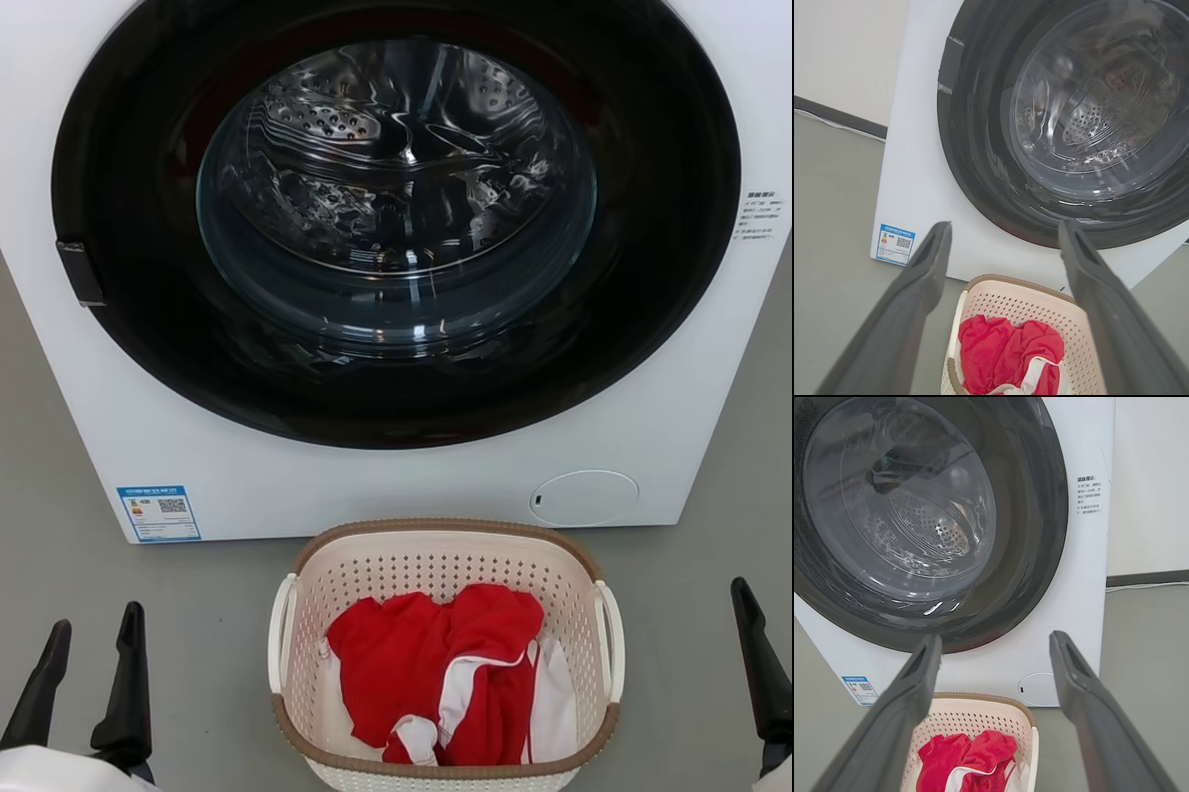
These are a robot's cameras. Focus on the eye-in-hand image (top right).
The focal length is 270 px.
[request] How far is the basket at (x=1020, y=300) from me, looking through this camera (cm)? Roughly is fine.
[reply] 56 centimeters
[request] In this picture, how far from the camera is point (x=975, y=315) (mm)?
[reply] 560 millimeters
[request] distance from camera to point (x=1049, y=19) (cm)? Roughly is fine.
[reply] 32 centimeters
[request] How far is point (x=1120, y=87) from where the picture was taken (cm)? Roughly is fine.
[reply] 41 centimeters
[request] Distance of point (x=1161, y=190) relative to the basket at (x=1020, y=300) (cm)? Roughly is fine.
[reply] 35 centimeters
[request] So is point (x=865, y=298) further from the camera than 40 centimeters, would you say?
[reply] yes
